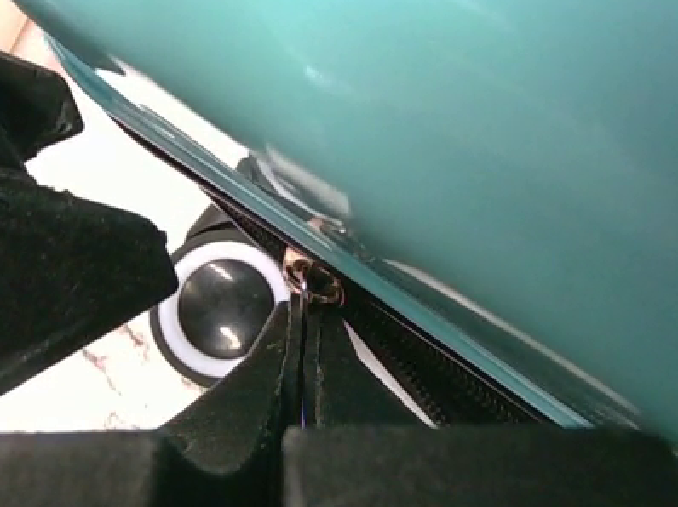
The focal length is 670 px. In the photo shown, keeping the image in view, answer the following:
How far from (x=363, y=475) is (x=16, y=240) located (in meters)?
0.067

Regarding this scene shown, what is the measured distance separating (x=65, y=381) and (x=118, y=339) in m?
0.031

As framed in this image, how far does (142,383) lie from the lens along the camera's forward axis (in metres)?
0.283

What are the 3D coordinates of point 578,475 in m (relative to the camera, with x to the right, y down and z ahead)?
(0.012, 0.011, 0.033)

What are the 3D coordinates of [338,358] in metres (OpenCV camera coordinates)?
(0.000, 0.017, 0.109)

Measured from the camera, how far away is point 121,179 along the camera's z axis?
0.302m

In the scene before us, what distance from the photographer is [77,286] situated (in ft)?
0.288

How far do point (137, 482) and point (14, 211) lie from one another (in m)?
0.058

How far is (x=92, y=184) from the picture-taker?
0.306 m

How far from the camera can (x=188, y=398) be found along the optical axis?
27.7 centimetres

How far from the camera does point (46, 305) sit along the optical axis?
86 millimetres

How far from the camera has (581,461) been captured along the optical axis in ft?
0.110

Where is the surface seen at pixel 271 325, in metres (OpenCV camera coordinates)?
(-0.013, 0.014, 0.130)

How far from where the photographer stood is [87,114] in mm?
313

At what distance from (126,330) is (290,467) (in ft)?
0.892

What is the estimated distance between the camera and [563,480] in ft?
0.108
